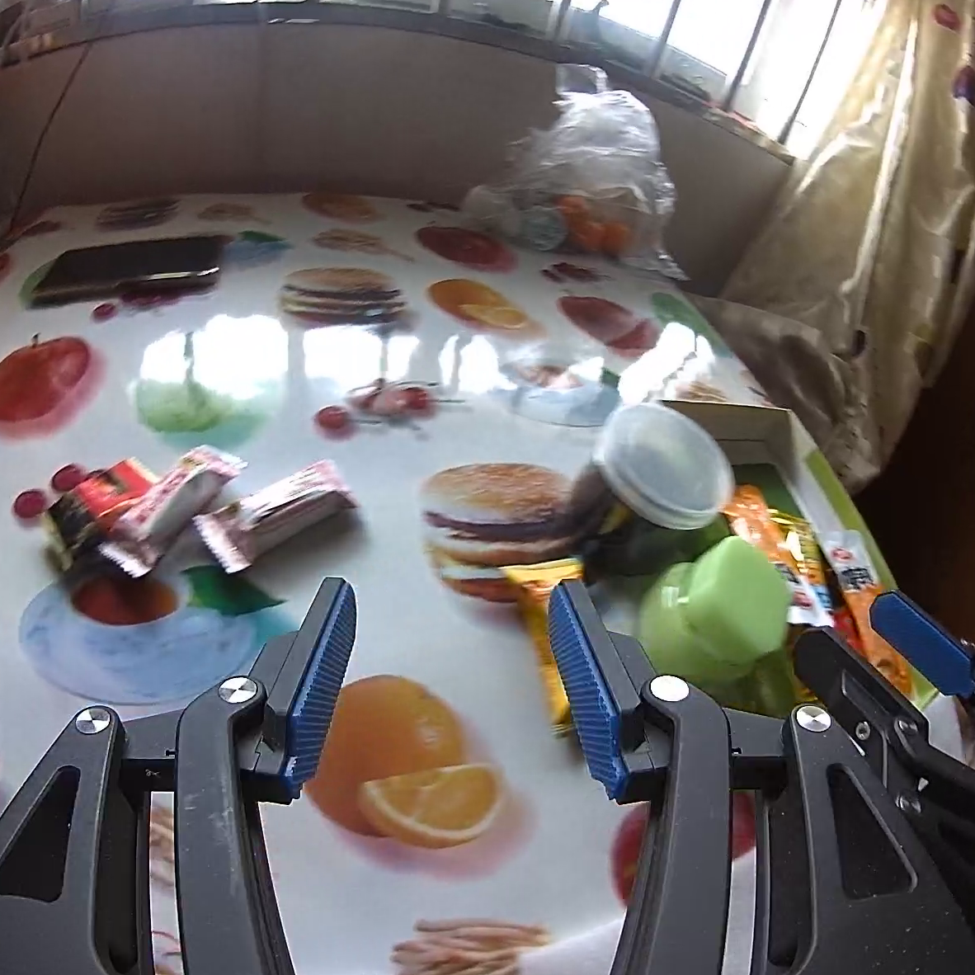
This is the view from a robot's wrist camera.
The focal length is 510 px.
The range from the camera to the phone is 33 cm.
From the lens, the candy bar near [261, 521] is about 20 cm away.
